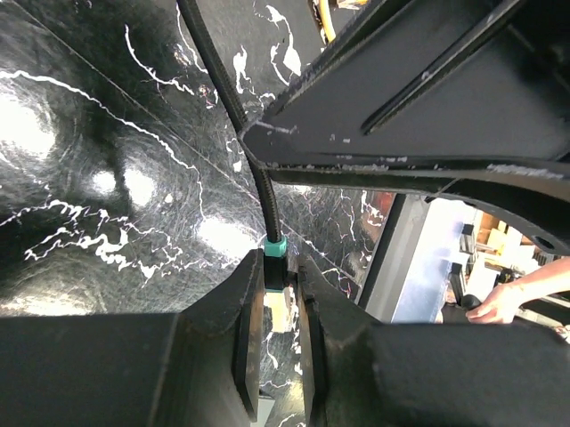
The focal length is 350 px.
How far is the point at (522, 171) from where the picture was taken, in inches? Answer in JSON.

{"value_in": 3.1}

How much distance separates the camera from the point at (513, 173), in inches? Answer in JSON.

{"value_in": 3.2}

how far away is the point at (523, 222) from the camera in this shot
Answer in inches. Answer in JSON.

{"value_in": 4.9}

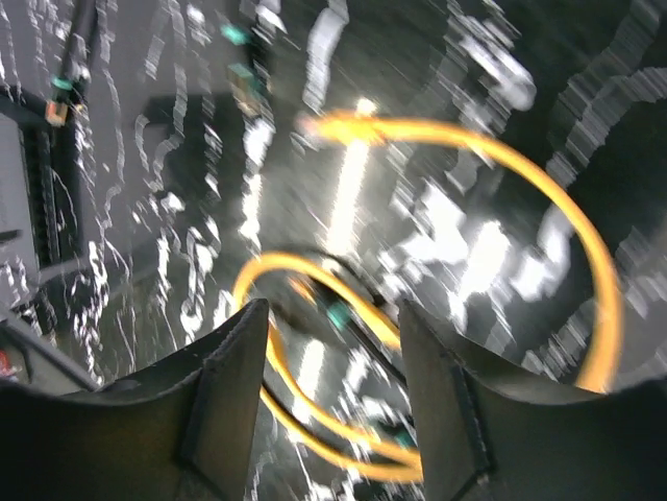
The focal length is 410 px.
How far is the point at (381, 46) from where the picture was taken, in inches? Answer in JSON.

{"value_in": 7.9}

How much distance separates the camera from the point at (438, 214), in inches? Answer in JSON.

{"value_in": 8.4}

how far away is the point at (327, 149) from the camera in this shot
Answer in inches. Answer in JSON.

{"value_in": 9.2}

